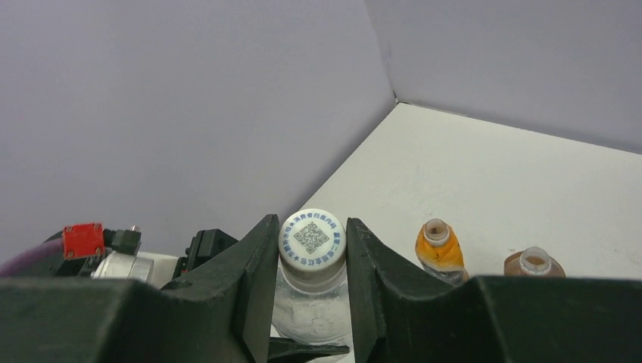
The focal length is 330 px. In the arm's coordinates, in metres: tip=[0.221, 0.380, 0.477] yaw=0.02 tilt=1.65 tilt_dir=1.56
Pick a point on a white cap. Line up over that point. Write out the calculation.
White cap: pixel (313, 232)
Spot straight below the gripper: (311, 221)
Error right in the image ≈ 0.004 m
Error up in the image ≈ -0.012 m
Image right, in the arm's axes = (cos(yaw), sin(yaw)) = (cos(0.02), sin(0.02)) = (1.000, 0.020)
Image up, in the arm's axes = (-sin(yaw), cos(yaw)) = (-0.020, 1.000)
Move = error right · image right + error up · image up = 0.004 · (1.000, 0.020) + (-0.012) · (-0.020, 1.000) = (0.004, -0.012) m
Target = tip + move = (0.221, 0.380) + (0.004, -0.012) = (0.225, 0.368) m
Length of the move = √(0.004² + (-0.012)²) = 0.013 m
Lined up before the move (within 0.02 m)? 0.013 < 0.02, so yes
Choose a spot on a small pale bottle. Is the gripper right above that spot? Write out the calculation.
Small pale bottle: pixel (529, 262)
Spot straight below the gripper: (311, 221)
Error right in the image ≈ 0.142 m
Error up in the image ≈ 0.108 m (measured parallel to the ground, though from here the point appears below the landing spot)
Image right, in the arm's axes = (cos(yaw), sin(yaw)) = (cos(0.02), sin(0.02)) = (1.000, 0.020)
Image up, in the arm's axes = (-sin(yaw), cos(yaw)) = (-0.020, 1.000)
Move = error right · image right + error up · image up = 0.142 · (1.000, 0.020) + 0.108 · (-0.020, 1.000) = (0.140, 0.111) m
Target = tip + move = (0.221, 0.380) + (0.140, 0.111) = (0.361, 0.491) m
Length of the move = √(0.140² + 0.111²) = 0.179 m
Lined up (within 0.02 m)? 0.179 ≥ 0.02, so no
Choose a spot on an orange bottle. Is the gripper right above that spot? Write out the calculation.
Orange bottle: pixel (437, 249)
Spot straight below the gripper: (311, 221)
Error right in the image ≈ 0.047 m
Error up in the image ≈ 0.138 m (measured parallel to the ground, though from here the point appears below the landing spot)
Image right, in the arm's axes = (cos(yaw), sin(yaw)) = (cos(0.02), sin(0.02)) = (1.000, 0.020)
Image up, in the arm's axes = (-sin(yaw), cos(yaw)) = (-0.020, 1.000)
Move = error right · image right + error up · image up = 0.047 · (1.000, 0.020) + 0.138 · (-0.020, 1.000) = (0.044, 0.139) m
Target = tip + move = (0.221, 0.380) + (0.044, 0.139) = (0.265, 0.519) m
Length of the move = √(0.044² + 0.139²) = 0.146 m
Lined up (within 0.02 m)? 0.146 ≥ 0.02, so no
